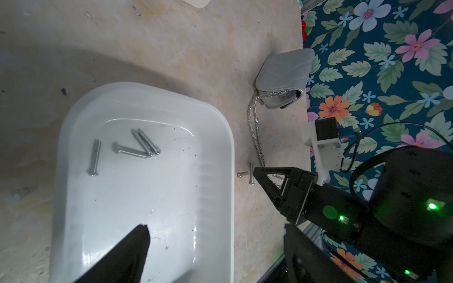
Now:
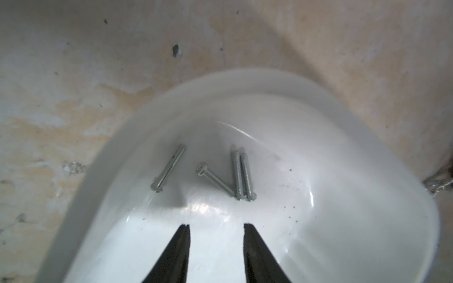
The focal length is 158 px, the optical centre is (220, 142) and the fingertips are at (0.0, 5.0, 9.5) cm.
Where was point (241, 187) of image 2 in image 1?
[148, 149]
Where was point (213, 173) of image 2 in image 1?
[127, 149]
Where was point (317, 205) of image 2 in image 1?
[201, 140]
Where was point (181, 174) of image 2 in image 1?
[106, 157]
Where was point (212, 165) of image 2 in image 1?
[124, 145]
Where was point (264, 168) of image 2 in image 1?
[158, 134]
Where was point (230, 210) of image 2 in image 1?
[149, 164]
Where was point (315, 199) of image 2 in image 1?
[197, 138]
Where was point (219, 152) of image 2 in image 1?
[124, 136]
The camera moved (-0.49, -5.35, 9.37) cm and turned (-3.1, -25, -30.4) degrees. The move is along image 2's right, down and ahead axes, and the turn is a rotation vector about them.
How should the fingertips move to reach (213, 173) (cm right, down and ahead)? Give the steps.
In image 1: (127, 149)
Lens distortion: small
Corrected for the turn = (127, 149) rotated by (3.1, 25, 30.4) degrees = (212, 115)
Shift in y = 115 − 173 = -58 px
Pixels from centre = 115 − 142 = -27 px
Depth = (focal length × move down − pixels from centre × move ahead) ÷ shift = (158 × (-5.35) − (-27) × 9.37) ÷ (-58) = (-845.3 − (-252.99)) ÷ (-58) = -592.31 ÷ (-58) = 10.2 cm
Right of the camera = (x − centre x) × depth ÷ focal length = (213 − 220) × 10.2 ÷ 158 = -0.5 cm
Down from the camera = (y − centre y) × depth ÷ focal length = (173 − 142) × 10.2 ÷ 158 = 2.0 cm
Offset = (right, down, depth) − fingertips = (-0.5, 2.0, 10.2) − (0.0, 5.0, 9.5) = (-0.5, -3.0, 0.7) cm
If I closed now, would that point be between the fingertips? no
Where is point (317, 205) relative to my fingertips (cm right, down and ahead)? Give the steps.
In image 1: (201, 140)
Lens distortion: small
Corrected for the turn = (201, 140) rotated by (3.1, 25, 30.4) degrees = (275, 140)
Shift in y = 140 − 205 = -65 px
Pixels from centre = 140 − 142 = -2 px
Depth = (focal length × move down − pixels from centre × move ahead) ÷ shift = (158 × (-5.35) − (-2) × 9.37) ÷ (-65) = (-845.3 − (-18.74)) ÷ (-65) = -826.56 ÷ (-65) = 12.7 cm
Right of the camera ≈ 7.9 cm
Down from the camera ≈ 4.8 cm
Offset = (right, down, depth) − fingertips = (7.9, 4.8, 12.7) − (0.0, 5.0, 9.5) = (7.9, -0.2, 3.2) cm
If I closed now, would that point be between the fingertips? no
